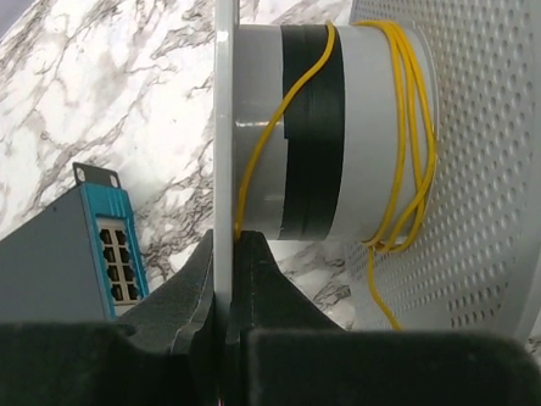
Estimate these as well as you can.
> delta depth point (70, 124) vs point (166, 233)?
approx. 7.8 centimetres
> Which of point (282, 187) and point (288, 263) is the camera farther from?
point (288, 263)
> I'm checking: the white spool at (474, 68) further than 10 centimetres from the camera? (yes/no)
yes
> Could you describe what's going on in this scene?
A white spool with a yellow cord wound around it and a band of black tape sits in the middle, between a pale panel and a perforated white piece. To the left is a dark grey device with a teal front and rows of ports, all over a white marble-patterned surface. Dark gripper parts show along the bottom edge.
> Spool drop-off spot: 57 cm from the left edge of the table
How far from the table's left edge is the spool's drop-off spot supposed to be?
57 cm
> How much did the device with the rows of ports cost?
The photo can't show what it cost.
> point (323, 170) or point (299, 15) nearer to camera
point (323, 170)
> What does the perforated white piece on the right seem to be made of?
It looks like it's made of plastic.
